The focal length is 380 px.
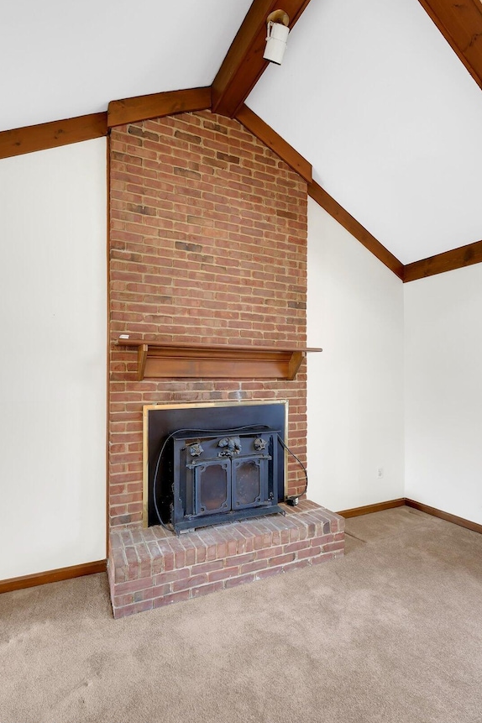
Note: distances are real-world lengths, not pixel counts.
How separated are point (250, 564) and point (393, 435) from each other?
206 centimetres

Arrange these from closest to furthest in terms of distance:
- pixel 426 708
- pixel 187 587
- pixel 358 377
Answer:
pixel 426 708
pixel 187 587
pixel 358 377

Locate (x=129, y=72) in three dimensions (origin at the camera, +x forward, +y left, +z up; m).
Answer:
(2.19, 0.64, 1.66)

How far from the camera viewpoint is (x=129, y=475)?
7.90 feet

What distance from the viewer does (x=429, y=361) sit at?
141 inches

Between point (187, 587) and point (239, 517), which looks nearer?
point (187, 587)

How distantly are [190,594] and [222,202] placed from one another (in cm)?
259

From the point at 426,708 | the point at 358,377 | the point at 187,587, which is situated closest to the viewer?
the point at 426,708

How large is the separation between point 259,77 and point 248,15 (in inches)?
13.8

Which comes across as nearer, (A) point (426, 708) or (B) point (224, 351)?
(A) point (426, 708)

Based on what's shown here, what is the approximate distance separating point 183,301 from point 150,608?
1857mm

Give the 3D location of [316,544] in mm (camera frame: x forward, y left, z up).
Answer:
(2520, -497, -1216)

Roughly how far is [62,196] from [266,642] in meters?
2.72

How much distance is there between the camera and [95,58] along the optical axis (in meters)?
1.96

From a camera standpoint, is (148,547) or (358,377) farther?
(358,377)

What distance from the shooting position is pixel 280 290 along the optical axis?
305 cm

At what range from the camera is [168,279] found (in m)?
2.59

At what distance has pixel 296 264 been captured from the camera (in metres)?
3.14

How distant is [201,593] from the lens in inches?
85.6

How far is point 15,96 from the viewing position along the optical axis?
1971 millimetres

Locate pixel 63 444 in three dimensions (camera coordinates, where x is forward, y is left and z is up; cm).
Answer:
(233, 110, -52)

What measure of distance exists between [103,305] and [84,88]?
1.22 meters

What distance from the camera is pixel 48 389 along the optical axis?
2293 mm
